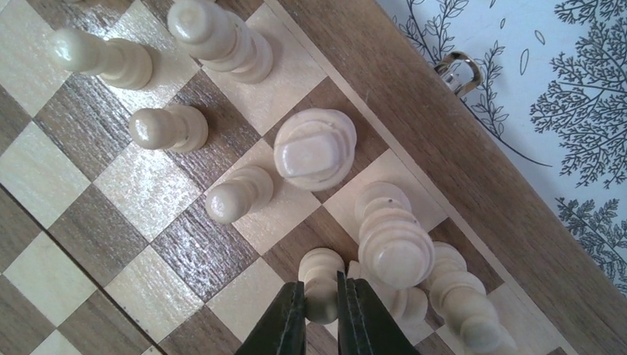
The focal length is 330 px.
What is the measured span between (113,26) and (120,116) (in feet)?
0.097

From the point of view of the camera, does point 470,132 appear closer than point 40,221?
Yes

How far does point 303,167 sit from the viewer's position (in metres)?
0.057

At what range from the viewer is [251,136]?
113 millimetres

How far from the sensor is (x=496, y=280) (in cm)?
11.1

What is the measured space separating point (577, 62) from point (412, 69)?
0.068 m

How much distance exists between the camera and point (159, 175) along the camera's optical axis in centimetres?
11.9

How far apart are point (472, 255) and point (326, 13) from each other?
0.092 m

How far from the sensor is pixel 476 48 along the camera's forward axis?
0.401 ft

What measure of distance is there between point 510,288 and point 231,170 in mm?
104

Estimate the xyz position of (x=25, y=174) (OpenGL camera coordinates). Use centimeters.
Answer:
(-10.8, 0.1, -12.5)

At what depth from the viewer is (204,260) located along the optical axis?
0.402 ft

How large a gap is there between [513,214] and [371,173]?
4.8cm

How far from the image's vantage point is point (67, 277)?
13.1 cm

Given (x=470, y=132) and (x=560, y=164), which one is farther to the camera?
(x=560, y=164)

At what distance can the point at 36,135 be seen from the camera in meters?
0.122

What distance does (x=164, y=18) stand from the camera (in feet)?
0.361

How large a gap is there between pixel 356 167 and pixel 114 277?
10.2 cm

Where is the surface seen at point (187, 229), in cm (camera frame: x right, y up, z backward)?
(-4.6, -1.9, -12.1)

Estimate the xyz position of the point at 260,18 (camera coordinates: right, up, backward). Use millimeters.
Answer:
(-17, 51, -106)
